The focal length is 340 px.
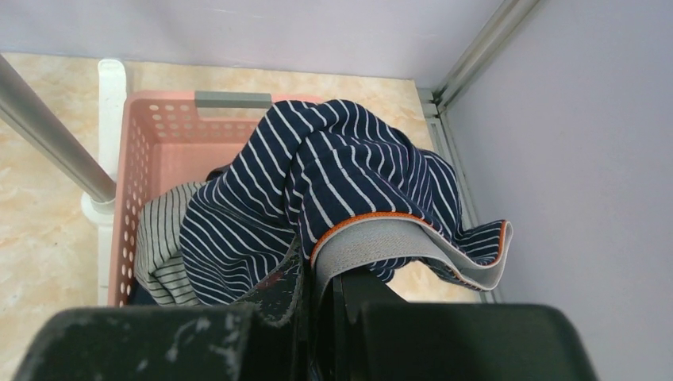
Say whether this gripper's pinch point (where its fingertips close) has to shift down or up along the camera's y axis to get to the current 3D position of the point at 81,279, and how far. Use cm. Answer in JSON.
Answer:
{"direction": "down", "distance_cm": 6.6}

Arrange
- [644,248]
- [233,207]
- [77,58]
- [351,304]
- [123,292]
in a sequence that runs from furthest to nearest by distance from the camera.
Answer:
[77,58]
[644,248]
[123,292]
[233,207]
[351,304]

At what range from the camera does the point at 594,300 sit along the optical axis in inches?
14.65

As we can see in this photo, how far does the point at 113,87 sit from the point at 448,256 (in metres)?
0.437

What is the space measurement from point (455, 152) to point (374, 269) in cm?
50.9

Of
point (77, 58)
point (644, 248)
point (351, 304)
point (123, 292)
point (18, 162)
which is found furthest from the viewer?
point (77, 58)

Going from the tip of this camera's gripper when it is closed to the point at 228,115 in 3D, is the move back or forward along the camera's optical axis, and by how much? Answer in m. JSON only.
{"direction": "forward", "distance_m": 0.244}

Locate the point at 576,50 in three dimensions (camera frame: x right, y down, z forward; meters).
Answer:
(0.271, -0.161, 0.383)

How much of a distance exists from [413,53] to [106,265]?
47.9 cm

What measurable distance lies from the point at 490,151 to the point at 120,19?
52.0 cm

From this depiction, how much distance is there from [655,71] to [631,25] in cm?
5.5

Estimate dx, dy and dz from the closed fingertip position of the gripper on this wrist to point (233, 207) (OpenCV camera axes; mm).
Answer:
(-44, -14, 9)

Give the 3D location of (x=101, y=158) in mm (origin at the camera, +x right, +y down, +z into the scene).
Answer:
(-255, -37, 369)

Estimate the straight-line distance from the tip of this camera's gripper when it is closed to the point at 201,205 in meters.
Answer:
0.071

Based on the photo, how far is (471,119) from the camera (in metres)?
0.556

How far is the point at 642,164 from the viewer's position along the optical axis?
32.6 cm

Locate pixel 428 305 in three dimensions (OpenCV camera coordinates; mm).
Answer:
(9, 11, 34)

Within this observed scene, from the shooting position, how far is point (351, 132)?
5.71 inches

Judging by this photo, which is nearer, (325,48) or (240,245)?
(240,245)

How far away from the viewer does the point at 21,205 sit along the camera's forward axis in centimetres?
34.9

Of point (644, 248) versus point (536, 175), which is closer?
point (644, 248)

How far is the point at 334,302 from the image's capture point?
0.253ft

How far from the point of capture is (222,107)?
37.1 cm

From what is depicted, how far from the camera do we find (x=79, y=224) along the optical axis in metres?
0.356

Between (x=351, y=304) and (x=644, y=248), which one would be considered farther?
(x=644, y=248)

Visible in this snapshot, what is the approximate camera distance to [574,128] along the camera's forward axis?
39.0 centimetres

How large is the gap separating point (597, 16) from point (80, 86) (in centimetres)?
59.7
